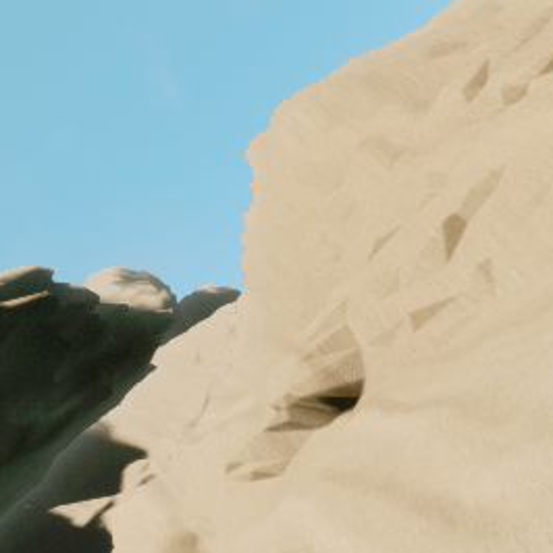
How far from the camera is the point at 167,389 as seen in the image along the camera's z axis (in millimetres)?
72628

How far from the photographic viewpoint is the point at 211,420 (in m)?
6.49

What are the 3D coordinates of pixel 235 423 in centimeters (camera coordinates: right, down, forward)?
(-31, 119, 545)

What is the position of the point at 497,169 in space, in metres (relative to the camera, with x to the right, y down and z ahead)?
(1.43, -0.69, 4.18)

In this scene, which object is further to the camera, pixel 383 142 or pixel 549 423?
pixel 383 142

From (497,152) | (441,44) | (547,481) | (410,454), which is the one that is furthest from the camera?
(441,44)

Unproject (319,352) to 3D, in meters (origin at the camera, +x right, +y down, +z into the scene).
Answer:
(0.32, 0.55, 4.82)

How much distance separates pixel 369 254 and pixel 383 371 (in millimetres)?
884

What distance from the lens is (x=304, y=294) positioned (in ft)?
20.3

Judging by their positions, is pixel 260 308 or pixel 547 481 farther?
pixel 260 308

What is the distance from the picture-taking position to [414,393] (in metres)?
3.85

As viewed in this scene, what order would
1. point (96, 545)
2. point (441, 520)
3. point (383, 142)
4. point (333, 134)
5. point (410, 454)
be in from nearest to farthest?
point (441, 520), point (410, 454), point (383, 142), point (333, 134), point (96, 545)

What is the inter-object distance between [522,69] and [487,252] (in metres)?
1.54

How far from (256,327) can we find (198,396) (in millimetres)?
61943

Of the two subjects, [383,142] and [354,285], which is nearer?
[354,285]

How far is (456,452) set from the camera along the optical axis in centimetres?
289

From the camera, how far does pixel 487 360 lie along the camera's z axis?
3.25 metres

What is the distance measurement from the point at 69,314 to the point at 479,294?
561 inches

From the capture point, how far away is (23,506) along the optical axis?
204 feet

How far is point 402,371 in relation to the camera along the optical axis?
4.33m

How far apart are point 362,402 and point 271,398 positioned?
71 centimetres

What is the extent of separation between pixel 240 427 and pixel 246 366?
5.10ft

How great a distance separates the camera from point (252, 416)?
5325 mm
